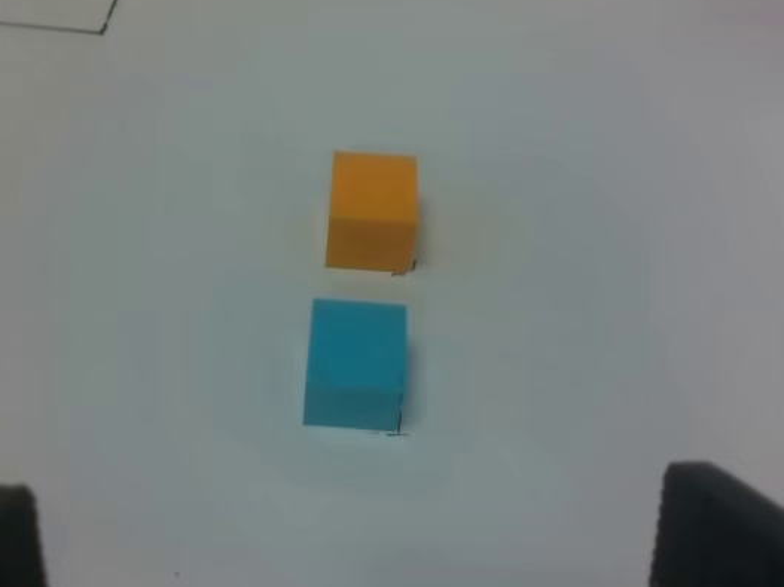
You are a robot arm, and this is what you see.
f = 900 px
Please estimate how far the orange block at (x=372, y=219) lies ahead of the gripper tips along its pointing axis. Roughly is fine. About 0.29 metres along the axis.
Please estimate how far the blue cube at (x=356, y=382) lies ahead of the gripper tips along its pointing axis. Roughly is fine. About 0.22 metres along the axis.
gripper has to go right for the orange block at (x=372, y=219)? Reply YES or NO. YES
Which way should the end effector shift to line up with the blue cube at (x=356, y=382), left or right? That's right.
